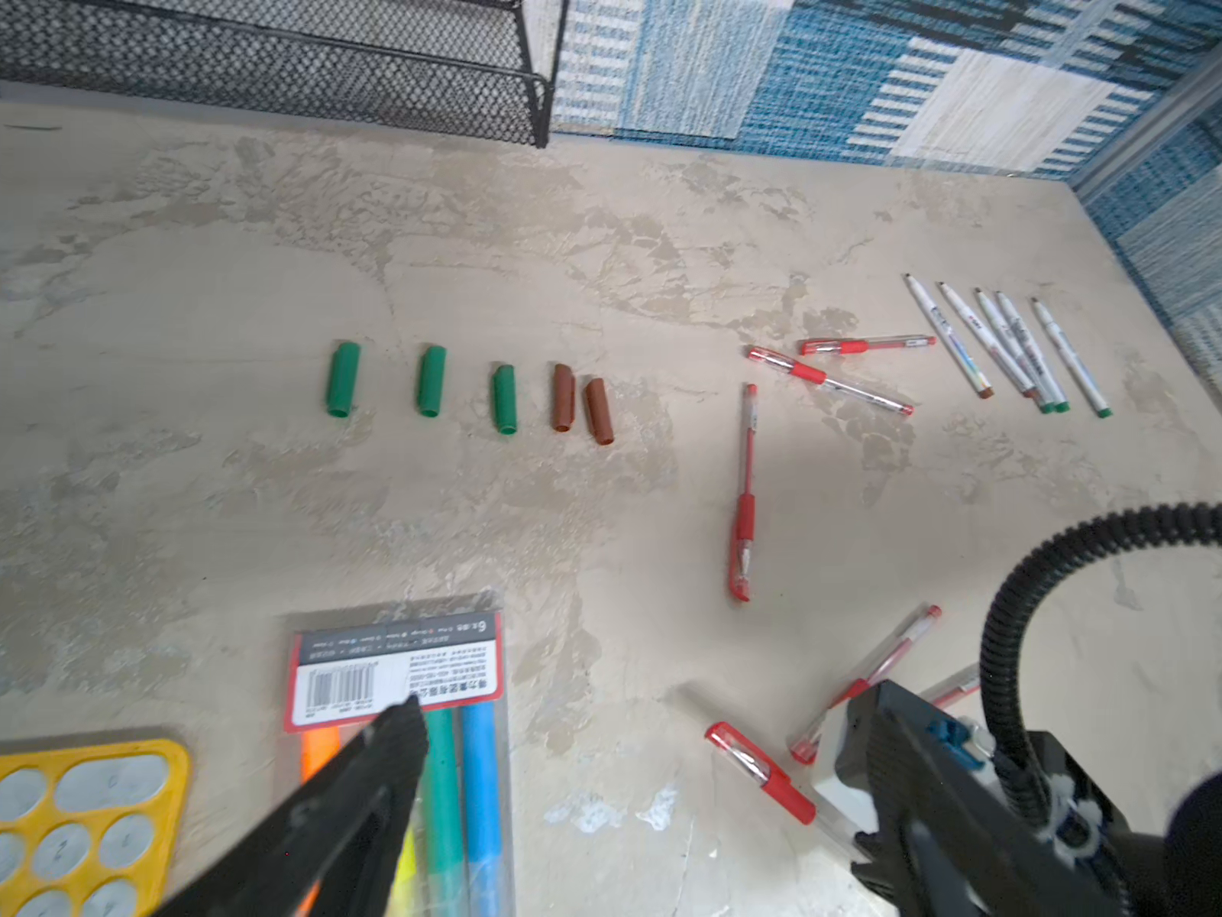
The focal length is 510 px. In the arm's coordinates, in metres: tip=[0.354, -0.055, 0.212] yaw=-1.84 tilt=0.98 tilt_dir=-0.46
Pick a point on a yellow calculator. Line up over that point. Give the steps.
Yellow calculator: at (59, 818)
Where the gripper would land: (543, 736)
Error right in the picture ≈ -0.180 m
Error up in the picture ≈ -0.027 m
Picture right, in the arm's axes = (cos(yaw), sin(yaw)) = (cos(-1.84), sin(-1.84)) = (-0.266, -0.964)
Picture up, in the arm's axes = (-sin(yaw), cos(yaw)) = (0.964, -0.266)
Move = error right × picture right + error up × picture up = -0.180 × (-0.266, -0.964) + (-0.027) × (0.964, -0.266) = (0.022, 0.181) m
Goal = tip + move = (0.354, -0.055) + (0.022, 0.181) = (0.376, 0.126) m
Distance to move = √(0.022² + 0.181²) = 0.182 m
Lined up to begin with (within 0.02 m)? 0.182 ≥ 0.02, so no
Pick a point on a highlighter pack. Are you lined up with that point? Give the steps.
Highlighter pack: at (457, 763)
Where the gripper would land: (543, 736)
Error right in the picture ≈ -0.039 m
Error up in the picture ≈ -0.010 m
Picture right, in the arm's axes = (cos(yaw), sin(yaw)) = (cos(-1.84), sin(-1.84)) = (-0.266, -0.964)
Picture up, in the arm's axes = (-sin(yaw), cos(yaw)) = (0.964, -0.266)
Move = error right × picture right + error up × picture up = -0.039 × (-0.266, -0.964) + (-0.010) × (0.964, -0.266) = (0.001, 0.040) m
Goal = tip + move = (0.354, -0.055) + (0.001, 0.040) = (0.355, -0.015) m
Distance to move = √(0.001² + 0.040²) = 0.040 m
Lined up (within 0.02 m)? 0.040 ≥ 0.02, so no
